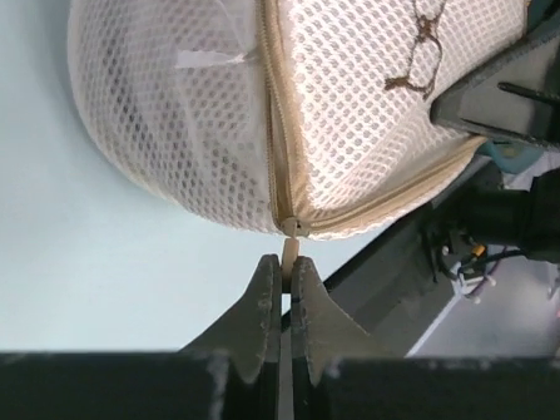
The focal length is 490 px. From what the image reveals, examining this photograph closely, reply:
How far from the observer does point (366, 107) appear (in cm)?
17.5

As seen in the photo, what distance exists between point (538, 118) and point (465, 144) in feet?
0.133

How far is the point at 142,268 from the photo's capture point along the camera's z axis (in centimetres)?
27.5

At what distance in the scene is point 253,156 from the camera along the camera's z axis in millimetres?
158

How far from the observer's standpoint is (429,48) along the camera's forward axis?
0.626 feet

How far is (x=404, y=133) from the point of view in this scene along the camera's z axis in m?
0.195

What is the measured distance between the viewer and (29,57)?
0.745 feet

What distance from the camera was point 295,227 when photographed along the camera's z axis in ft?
0.507

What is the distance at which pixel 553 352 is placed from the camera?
817 millimetres

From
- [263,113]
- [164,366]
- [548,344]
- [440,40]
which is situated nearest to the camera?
[164,366]

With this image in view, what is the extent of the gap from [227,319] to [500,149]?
1.650ft

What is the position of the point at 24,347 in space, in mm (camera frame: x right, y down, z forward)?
(-122, 65, 234)

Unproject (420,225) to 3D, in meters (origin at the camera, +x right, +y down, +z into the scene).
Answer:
(0.140, 0.014, 0.486)

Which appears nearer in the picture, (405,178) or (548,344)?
(405,178)

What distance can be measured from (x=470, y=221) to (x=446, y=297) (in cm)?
8.7

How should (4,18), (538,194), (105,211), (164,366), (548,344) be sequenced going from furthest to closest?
1. (548,344)
2. (538,194)
3. (105,211)
4. (4,18)
5. (164,366)

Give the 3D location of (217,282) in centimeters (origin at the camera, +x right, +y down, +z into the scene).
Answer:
(-4.0, 4.6, 31.3)

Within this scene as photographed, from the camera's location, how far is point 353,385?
33 millimetres

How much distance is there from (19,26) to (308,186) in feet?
0.533

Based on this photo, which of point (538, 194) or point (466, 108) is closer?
point (466, 108)

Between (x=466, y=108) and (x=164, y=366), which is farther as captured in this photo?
(x=466, y=108)

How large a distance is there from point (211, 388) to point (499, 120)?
0.221 metres

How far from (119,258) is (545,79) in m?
0.233
